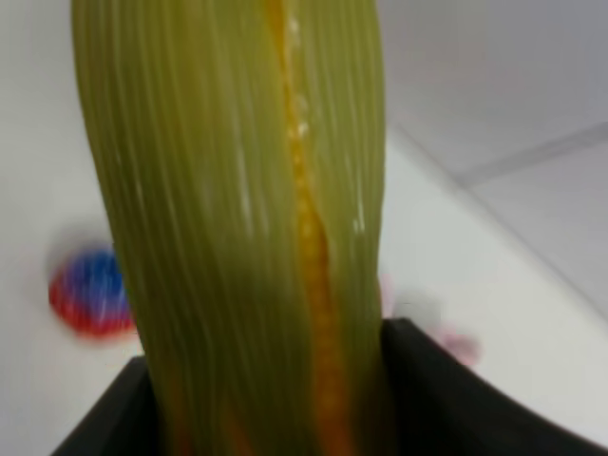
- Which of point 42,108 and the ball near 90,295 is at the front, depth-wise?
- the ball near 90,295
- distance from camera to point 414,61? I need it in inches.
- around 17.1 in
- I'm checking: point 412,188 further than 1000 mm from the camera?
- no
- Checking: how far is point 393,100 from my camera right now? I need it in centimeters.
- around 48.8 cm
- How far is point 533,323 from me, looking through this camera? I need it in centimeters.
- around 49.9 cm
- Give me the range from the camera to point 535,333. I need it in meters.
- around 0.498 m
